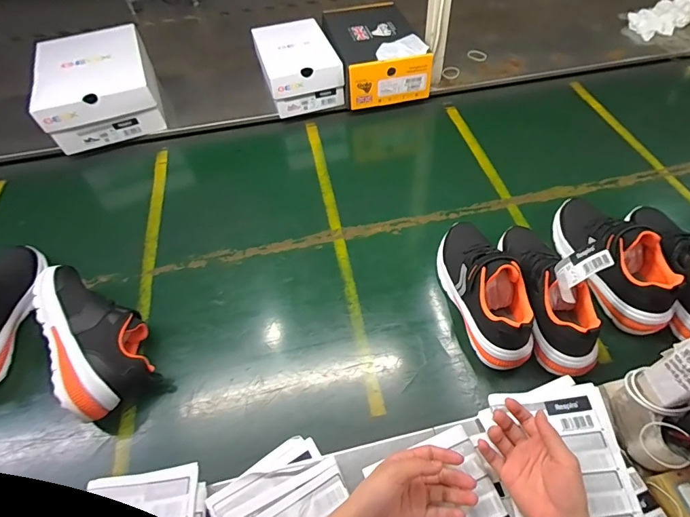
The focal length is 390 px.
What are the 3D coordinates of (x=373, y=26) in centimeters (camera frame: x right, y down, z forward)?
(7.5, -57.6, 97.4)

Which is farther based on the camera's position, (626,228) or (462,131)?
(462,131)

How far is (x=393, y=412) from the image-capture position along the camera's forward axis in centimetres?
54.6

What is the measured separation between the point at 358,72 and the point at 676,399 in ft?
2.654

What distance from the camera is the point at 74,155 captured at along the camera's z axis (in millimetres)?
942

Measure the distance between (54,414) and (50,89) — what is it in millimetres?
708

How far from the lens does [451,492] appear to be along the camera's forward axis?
434mm

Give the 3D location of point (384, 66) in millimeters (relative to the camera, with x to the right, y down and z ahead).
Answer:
(92, -432, 881)

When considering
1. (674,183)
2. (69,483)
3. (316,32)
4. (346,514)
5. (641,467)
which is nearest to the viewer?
(346,514)

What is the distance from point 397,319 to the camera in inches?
25.25

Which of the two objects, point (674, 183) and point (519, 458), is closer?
point (519, 458)

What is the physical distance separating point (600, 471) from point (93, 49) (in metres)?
1.281

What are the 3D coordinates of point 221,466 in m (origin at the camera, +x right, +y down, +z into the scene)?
(-0.155, 0.263, 0.508)

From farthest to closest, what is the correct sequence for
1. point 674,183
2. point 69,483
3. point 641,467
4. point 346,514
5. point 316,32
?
point 316,32 → point 674,183 → point 69,483 → point 641,467 → point 346,514

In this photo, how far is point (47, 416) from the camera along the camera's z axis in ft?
1.961

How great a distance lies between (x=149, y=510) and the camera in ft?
1.558

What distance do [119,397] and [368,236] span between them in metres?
0.467

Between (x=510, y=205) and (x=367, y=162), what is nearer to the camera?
(x=510, y=205)

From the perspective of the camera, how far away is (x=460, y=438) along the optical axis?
19.09 inches

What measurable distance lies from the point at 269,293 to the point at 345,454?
0.296m

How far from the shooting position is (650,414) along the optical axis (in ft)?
1.415

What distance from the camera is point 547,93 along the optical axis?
3.290 ft

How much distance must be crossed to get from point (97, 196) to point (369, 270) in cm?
72.2
